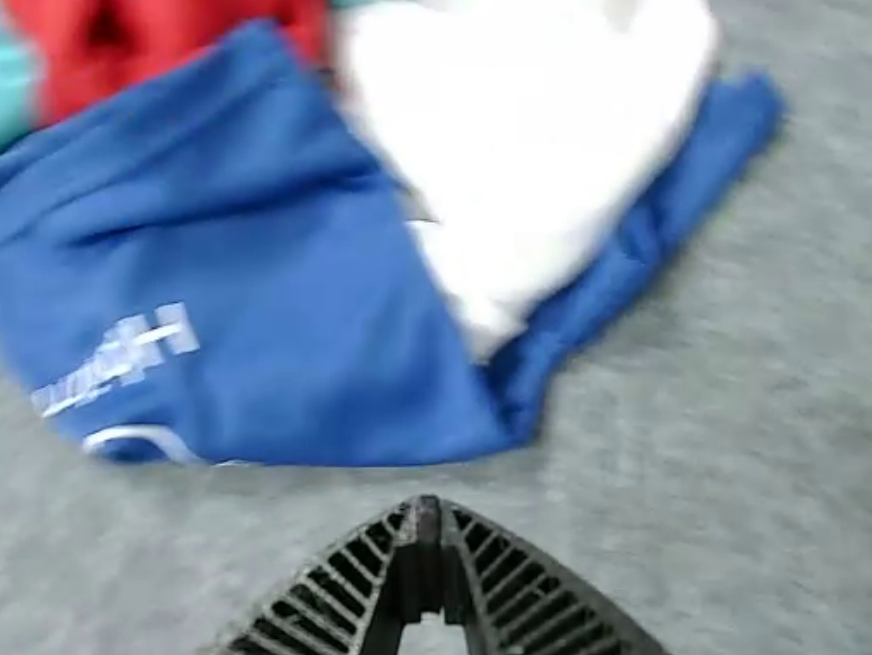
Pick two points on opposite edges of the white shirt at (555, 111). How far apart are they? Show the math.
True size ≈ 12.6 cm
Edge pixels: (410, 188), (715, 27)
Size in pixels = √((715 − 410)² + (188 − 27)²) = 345 px
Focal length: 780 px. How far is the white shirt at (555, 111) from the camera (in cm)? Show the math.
Distance from the camera = focal length × true size ÷ size in pixels = 780 × 12.6 ÷ 345 = 28.5 cm
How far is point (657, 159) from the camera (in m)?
0.259
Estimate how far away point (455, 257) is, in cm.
25.3
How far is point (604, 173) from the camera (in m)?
0.253
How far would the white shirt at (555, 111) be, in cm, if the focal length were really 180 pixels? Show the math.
Distance from the camera = focal length × true size ÷ size in pixels = 180 × 12.6 ÷ 345 = 6.6 cm
